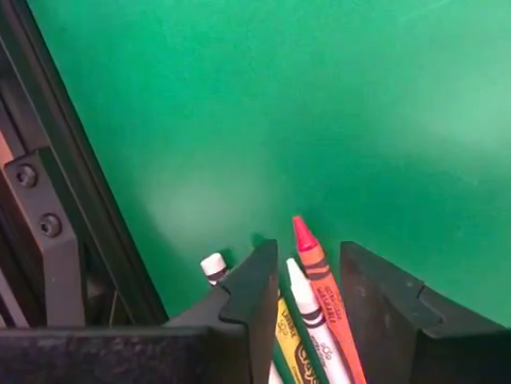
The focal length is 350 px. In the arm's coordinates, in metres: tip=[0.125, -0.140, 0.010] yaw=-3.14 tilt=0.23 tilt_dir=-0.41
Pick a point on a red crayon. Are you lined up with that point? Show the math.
Red crayon: pixel (312, 256)
Going straight down, the gripper lands at: (316, 235)
Gap right in the image: about -0.002 m
Gap up in the image: about -0.007 m
Image right, in the arm's axes = (cos(yaw), sin(yaw)) = (cos(-3.14), sin(-3.14)) = (-1.000, -0.002)
Image up, in the arm's axes = (-sin(yaw), cos(yaw)) = (0.002, -1.000)
Move = gap right * image right + gap up * image up = -0.002 * (-1.000, -0.002) + (-0.007) * (0.002, -1.000) = (0.002, 0.007) m
Goal = tip + move = (0.125, -0.140) + (0.002, 0.007) = (0.127, -0.133) m
Length of the move = sqrt(0.002^2 + 0.007^2) = 0.007 m
Lined up (within 0.02 m)? 0.007 < 0.02, so yes
